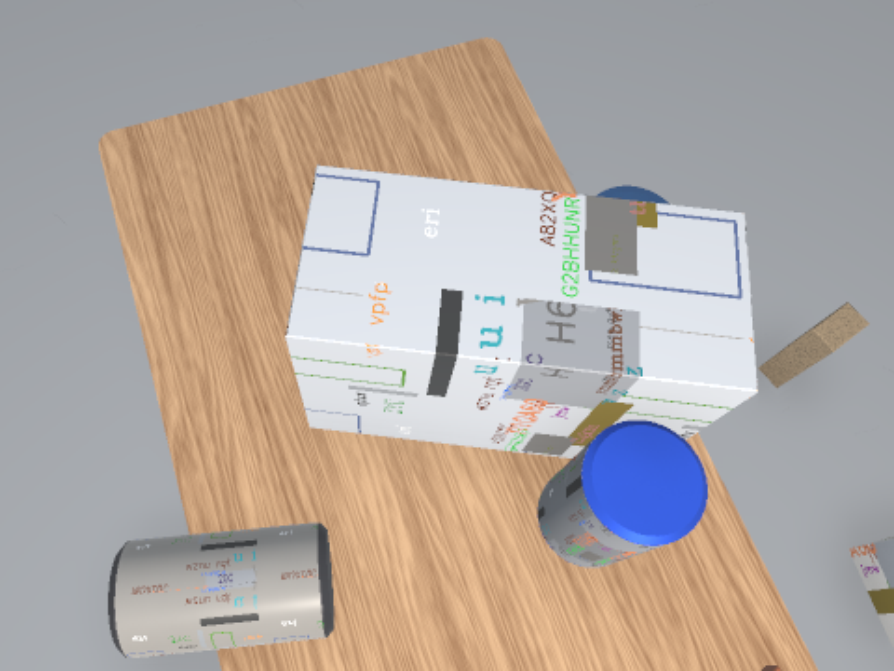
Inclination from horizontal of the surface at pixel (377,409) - 90 deg
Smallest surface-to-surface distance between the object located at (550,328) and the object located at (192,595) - 6.8 centimetres
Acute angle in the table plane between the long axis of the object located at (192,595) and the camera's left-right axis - 7 deg
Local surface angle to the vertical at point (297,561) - 76 deg
